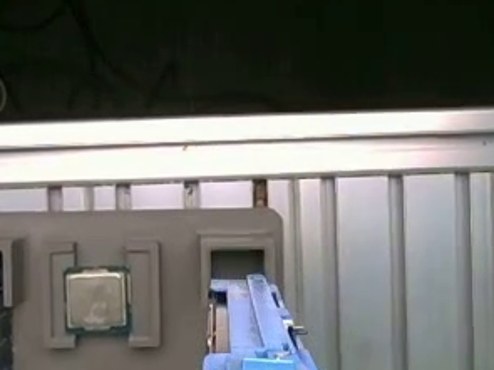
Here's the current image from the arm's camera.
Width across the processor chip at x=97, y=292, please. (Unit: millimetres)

That'd be about 34 millimetres.

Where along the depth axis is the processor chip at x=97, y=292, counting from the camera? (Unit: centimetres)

Depth: 36.7 centimetres.

